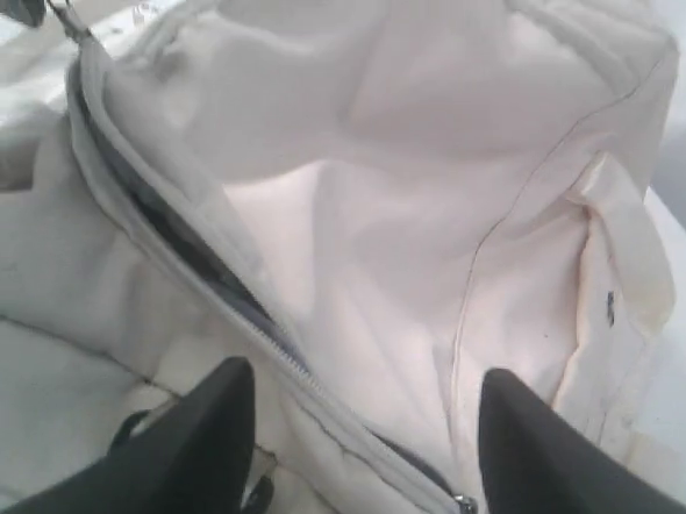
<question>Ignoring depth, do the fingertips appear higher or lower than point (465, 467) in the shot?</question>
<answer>higher</answer>
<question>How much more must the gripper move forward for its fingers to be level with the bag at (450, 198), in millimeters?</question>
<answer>228 mm</answer>
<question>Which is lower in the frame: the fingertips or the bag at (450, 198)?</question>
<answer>the fingertips</answer>
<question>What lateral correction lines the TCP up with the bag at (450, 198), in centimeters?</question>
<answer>5.1 cm right</answer>
